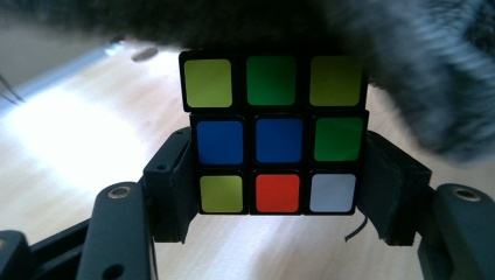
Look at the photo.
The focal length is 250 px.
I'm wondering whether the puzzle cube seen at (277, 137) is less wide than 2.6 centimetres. no
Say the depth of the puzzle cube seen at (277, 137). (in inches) 3.3
